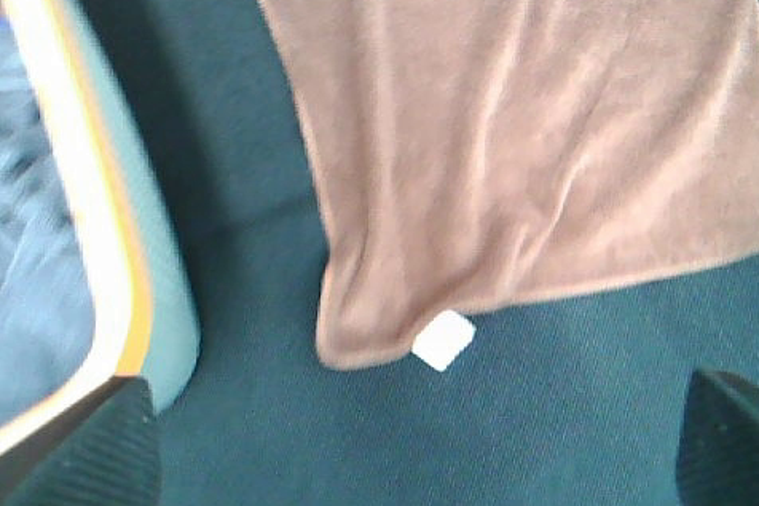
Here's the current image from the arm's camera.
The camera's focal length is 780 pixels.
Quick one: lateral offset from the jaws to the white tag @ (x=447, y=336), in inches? 0.8 inches to the right.
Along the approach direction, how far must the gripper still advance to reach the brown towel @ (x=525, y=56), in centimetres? 40.5 centimetres.
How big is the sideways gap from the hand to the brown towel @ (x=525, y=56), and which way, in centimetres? Roughly 7.4 centimetres to the right.
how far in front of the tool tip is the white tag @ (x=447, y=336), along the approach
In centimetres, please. About 30.2 centimetres along the axis.
